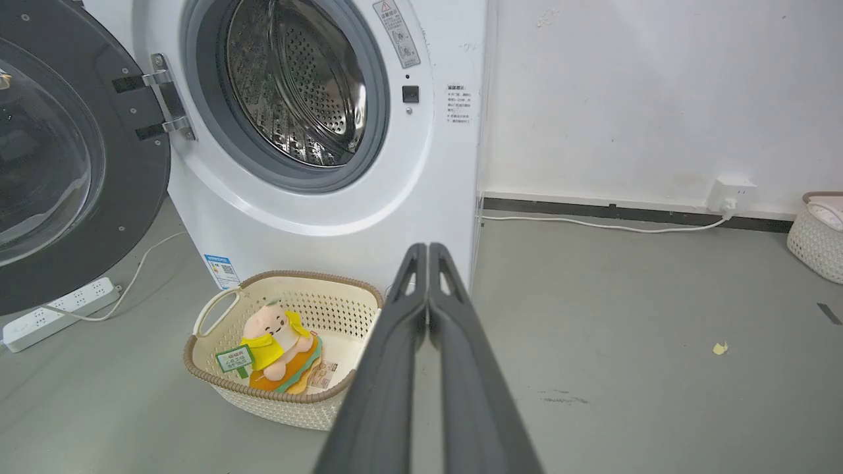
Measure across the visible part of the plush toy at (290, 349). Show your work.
Physical size ≈ 13.8 cm
Edge pixels: (242, 340), (320, 355)
Size in the image = √((320 − 242)² + (355 − 340)²) = 79 px
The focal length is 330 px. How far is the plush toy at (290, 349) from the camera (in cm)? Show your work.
Depth = focal length × physical size / size in the image = 330 × 13.8 / 79 = 57.6 cm
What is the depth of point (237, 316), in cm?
60.6
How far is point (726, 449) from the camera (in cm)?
47.8
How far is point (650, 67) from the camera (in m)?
0.771
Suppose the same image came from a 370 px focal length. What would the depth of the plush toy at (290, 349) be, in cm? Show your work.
Depth = focal length × physical size / size in the image = 370 × 13.8 / 79 = 64.6 cm
